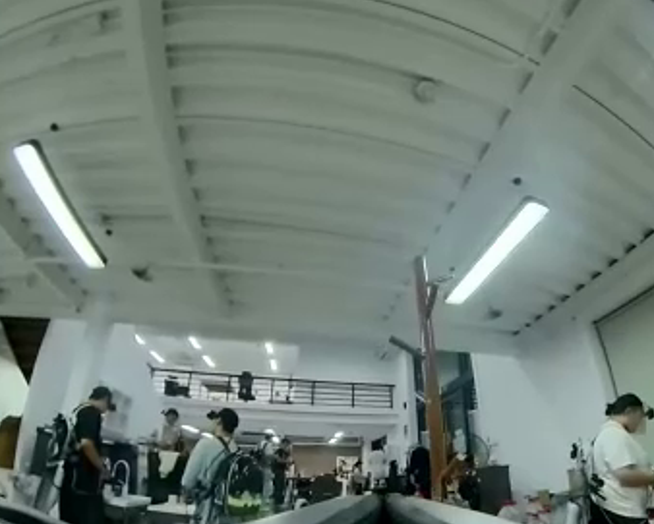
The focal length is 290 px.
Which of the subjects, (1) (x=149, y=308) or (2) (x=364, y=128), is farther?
(1) (x=149, y=308)

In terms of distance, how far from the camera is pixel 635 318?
85.07 inches

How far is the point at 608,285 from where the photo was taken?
2.479 metres

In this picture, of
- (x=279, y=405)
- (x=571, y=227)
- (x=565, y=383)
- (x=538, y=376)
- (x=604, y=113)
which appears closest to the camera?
(x=604, y=113)

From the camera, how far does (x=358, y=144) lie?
6.750 feet

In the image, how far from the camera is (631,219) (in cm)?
197.3

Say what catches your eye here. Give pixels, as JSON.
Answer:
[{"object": "pole", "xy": [428, 374]}]

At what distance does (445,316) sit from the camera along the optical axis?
3619 mm

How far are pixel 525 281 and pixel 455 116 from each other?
6.965 feet

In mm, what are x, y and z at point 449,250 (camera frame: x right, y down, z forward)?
(1153, -149, 2680)

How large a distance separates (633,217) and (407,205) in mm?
2218

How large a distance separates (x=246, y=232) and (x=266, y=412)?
12.309 feet

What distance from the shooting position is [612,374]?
2236mm

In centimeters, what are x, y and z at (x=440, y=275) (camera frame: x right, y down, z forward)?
(118.7, 10.8, 297.8)

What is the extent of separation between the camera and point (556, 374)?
2935 millimetres

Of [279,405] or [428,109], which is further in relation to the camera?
[279,405]

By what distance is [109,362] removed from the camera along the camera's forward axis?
3.984 meters

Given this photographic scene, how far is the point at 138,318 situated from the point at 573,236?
5.000 m
